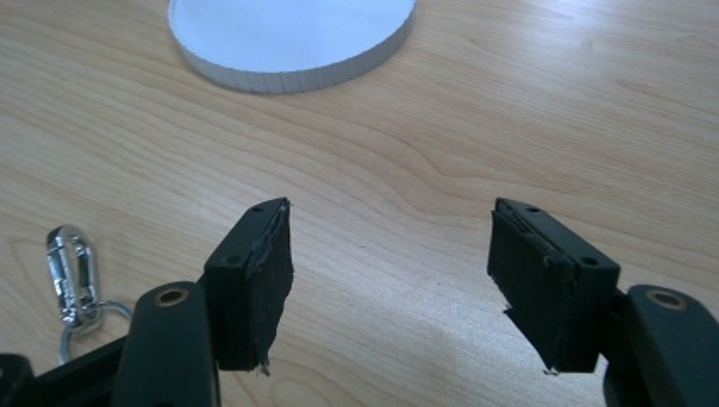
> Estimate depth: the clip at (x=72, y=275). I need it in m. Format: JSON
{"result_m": 0.153}
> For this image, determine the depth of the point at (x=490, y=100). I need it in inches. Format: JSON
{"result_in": 8.4}
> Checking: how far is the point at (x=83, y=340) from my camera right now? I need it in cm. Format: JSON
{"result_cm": 15.2}
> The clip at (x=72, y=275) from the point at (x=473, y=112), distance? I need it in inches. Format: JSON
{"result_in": 8.3}
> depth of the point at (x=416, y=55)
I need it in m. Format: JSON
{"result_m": 0.235}
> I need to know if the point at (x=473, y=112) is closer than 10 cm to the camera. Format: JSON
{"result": false}
